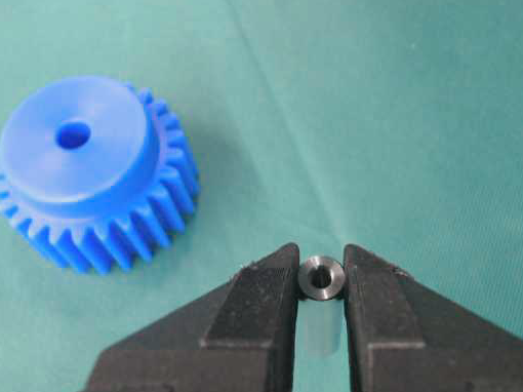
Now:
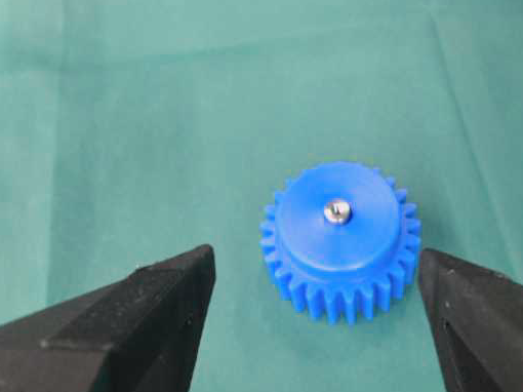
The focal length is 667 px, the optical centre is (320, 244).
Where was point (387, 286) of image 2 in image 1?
[149, 213]
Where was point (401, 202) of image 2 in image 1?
[159, 114]
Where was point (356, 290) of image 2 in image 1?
[111, 224]
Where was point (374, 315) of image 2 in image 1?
[153, 254]
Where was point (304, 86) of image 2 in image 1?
[56, 15]
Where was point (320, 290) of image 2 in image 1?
[67, 232]
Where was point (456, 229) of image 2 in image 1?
[243, 142]
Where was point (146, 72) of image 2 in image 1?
out of view
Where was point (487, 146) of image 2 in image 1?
[272, 47]
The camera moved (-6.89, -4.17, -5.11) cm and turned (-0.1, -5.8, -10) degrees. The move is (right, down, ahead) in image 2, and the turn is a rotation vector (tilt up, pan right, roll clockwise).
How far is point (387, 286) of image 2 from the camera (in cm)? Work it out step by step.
In image 1: (149, 213)
Lens distortion: small
Without the rotation = (149, 213) rotated by (0.1, 5.8, 10) degrees = (227, 190)
Disparity in x = 227 - 387 = -160 px
Pixels from centre = 227 - 320 = -93 px
Depth = (focal length * move right - pixels from centre * move ahead) / disparity = (667 * (-6.89) - (-93) * (-5.11)) / (-160) = (-4595.63 - 475.23) / (-160) = -5070.86 / (-160) = 31.7 cm
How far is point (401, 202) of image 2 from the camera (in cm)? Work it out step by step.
In image 1: (159, 114)
Lens distortion: small
Without the rotation = (159, 114) rotated by (0.1, 5.8, 10) degrees = (253, 95)
Disparity in x = 253 - 401 = -148 px
Pixels from centre = 253 - 320 = -67 px
Depth = (focal length * move right - pixels from centre * move ahead) / disparity = (667 * (-6.89) - (-67) * (-5.11)) / (-148) = (-4595.63 - 342.37) / (-148) = -4938 / (-148) = 33.4 cm
